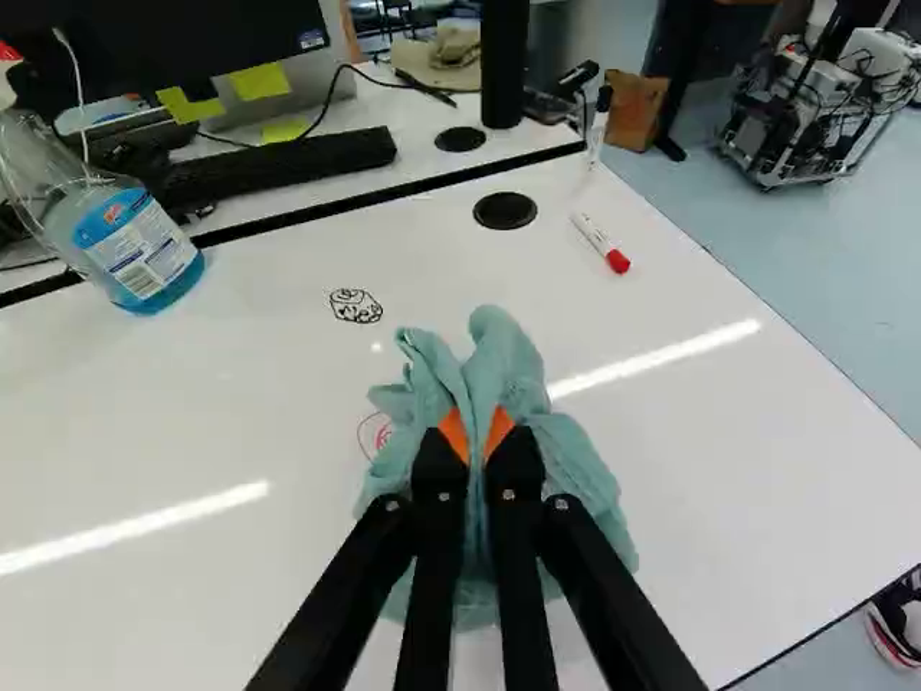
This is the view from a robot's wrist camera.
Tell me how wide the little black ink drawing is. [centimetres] 6.5 cm
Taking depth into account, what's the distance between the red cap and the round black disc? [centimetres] 17.7 cm
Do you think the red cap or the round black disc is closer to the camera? the red cap
